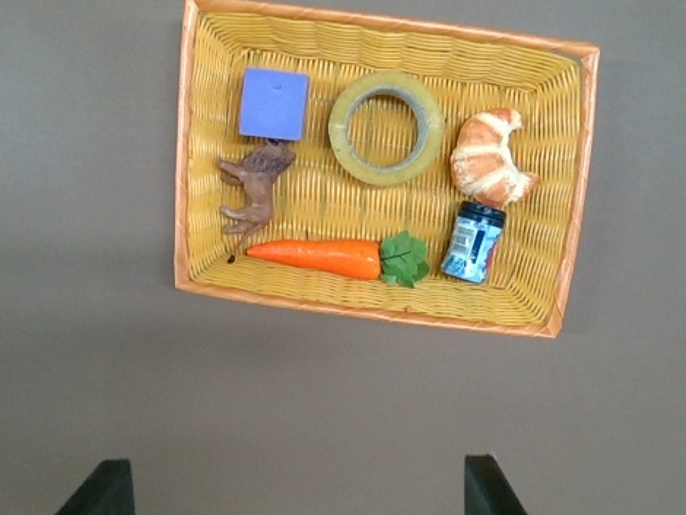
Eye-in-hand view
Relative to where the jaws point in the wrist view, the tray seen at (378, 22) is 233 millimeters up.
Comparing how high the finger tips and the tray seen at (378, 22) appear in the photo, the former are lower.
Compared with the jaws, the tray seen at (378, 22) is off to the right.
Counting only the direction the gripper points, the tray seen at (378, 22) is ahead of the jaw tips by 373 millimeters.
